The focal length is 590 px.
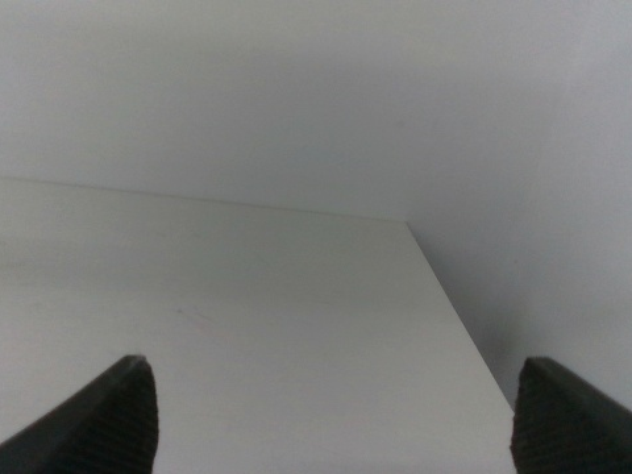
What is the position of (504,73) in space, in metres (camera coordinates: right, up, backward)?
(0.197, 0.171, -0.629)

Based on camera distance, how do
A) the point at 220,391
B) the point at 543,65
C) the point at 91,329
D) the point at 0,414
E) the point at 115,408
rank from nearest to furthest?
the point at 115,408
the point at 0,414
the point at 220,391
the point at 91,329
the point at 543,65

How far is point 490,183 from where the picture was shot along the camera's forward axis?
68.3 centimetres

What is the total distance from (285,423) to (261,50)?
0.376 meters

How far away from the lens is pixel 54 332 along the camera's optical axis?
0.402m

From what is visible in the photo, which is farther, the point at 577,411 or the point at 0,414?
the point at 0,414

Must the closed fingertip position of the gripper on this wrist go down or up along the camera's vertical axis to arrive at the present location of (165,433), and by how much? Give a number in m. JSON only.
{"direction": "down", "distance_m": 0.079}

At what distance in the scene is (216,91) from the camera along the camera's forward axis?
0.601 metres

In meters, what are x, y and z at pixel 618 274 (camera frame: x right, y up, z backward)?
(0.266, -0.033, -0.535)

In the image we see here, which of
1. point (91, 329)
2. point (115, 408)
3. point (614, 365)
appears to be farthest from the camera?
point (614, 365)

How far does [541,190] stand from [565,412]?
61.1 centimetres

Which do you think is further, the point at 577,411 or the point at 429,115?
the point at 429,115

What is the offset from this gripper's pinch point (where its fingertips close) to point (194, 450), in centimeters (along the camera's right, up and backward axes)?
(-7.2, -8.6, -21.0)

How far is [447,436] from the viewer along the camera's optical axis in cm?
37.6

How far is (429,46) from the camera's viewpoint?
23.93 inches

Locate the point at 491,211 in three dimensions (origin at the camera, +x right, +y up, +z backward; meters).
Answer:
(0.204, 0.030, -0.698)

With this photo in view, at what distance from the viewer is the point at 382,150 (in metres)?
0.650

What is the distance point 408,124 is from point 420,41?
85mm

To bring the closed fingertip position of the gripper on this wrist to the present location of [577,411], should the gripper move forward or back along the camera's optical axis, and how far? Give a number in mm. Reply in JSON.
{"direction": "back", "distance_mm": 22}

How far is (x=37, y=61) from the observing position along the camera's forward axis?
1.864 feet

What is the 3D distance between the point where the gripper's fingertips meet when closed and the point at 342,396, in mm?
284

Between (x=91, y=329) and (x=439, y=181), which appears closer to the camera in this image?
(x=91, y=329)

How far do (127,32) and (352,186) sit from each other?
27.9 cm

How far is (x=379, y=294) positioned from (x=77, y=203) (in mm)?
314

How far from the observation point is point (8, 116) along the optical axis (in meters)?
0.588

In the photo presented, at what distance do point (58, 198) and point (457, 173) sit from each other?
1.400ft

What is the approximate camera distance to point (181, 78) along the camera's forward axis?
1.937 feet
